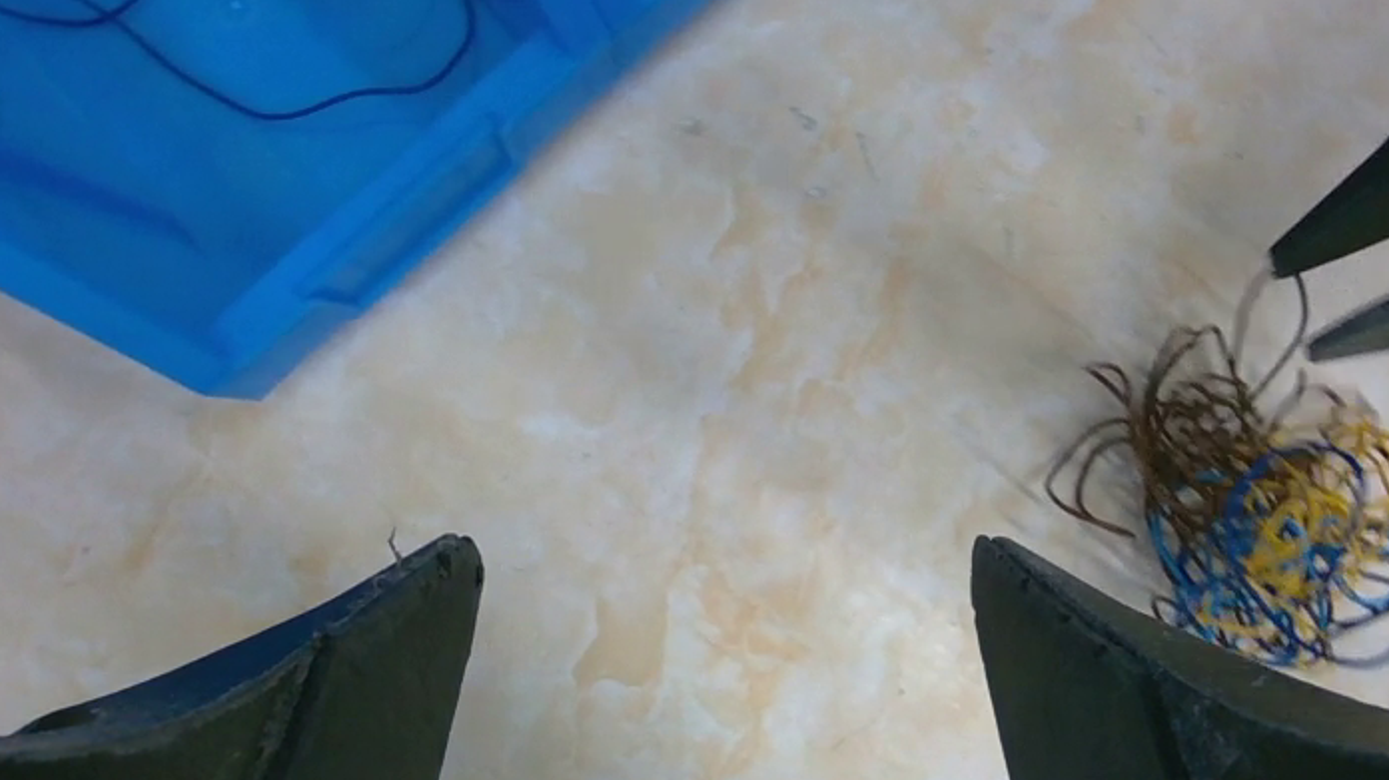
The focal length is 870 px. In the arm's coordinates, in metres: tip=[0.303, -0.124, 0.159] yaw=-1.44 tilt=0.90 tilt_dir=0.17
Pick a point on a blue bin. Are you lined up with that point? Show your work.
Blue bin: pixel (106, 156)
Spot straight below the gripper: (741, 515)
Gap right in the image ≈ -0.212 m
Gap up in the image ≈ 0.121 m
Image right, in the arm's axes = (cos(yaw), sin(yaw)) = (cos(-1.44), sin(-1.44)) = (0.130, -0.991)
Image up, in the arm's axes = (-sin(yaw), cos(yaw)) = (0.991, 0.130)
Move = gap right · image right + gap up · image up = -0.212 · (0.130, -0.991) + 0.121 · (0.991, 0.130) = (0.092, 0.226) m
Goal = tip + move = (0.303, -0.124) + (0.092, 0.226) = (0.395, 0.102) m
Distance to move = √(0.092² + 0.226²) = 0.244 m
Lined up (within 0.02 m)? 0.244 ≥ 0.02, so no
